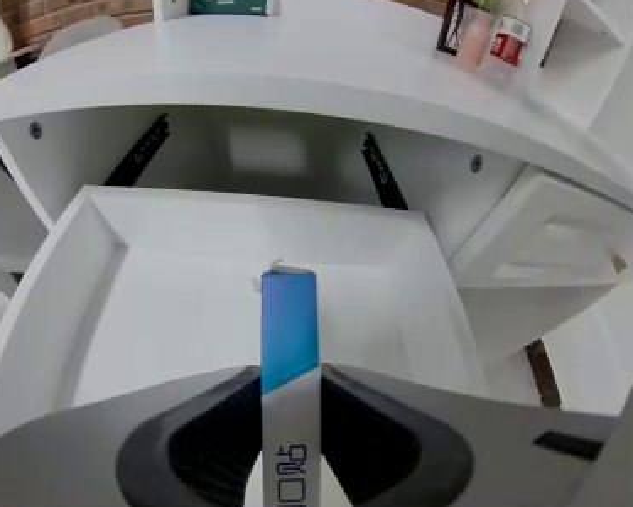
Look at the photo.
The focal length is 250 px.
front-most of point (144, 220), point (242, 261)	point (144, 220)
front-most of point (103, 132), point (85, 264)	point (85, 264)
front-most of point (181, 261), point (71, 227)	point (71, 227)
